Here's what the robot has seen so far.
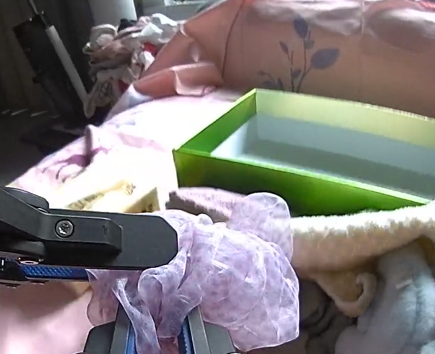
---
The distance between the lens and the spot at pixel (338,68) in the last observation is 56.2 cm.
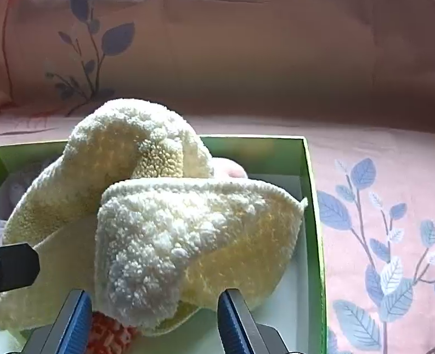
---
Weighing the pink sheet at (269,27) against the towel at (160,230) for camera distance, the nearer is the towel.
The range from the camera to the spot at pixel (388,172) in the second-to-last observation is 38.3 cm.
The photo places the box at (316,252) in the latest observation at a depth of 16.8 cm.
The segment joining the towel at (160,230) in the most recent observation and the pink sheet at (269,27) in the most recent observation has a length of 32.7 cm.
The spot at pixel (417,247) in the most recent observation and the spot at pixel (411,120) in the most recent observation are 18.0 cm apart.
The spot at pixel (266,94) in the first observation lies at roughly 43.7 cm from the camera.
